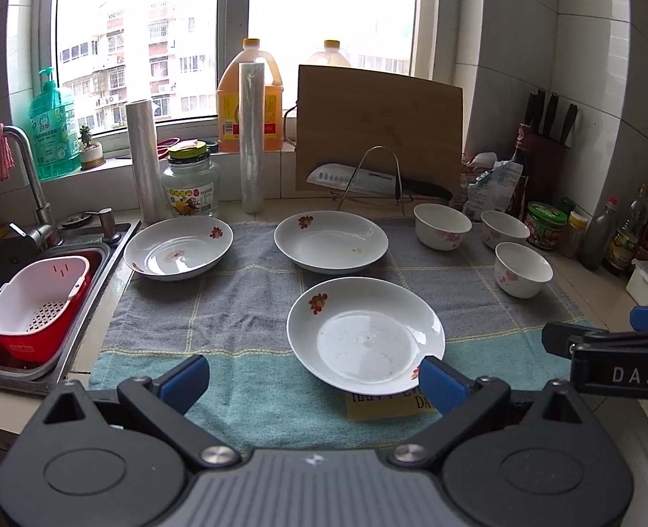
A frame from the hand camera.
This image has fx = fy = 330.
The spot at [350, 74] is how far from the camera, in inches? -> 22.3 in
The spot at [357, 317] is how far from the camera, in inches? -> 16.2 in
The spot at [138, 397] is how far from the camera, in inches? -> 3.0 in
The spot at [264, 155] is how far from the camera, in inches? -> 25.9 in
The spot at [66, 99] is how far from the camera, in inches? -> 20.8 in
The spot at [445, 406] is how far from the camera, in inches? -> 4.2 in
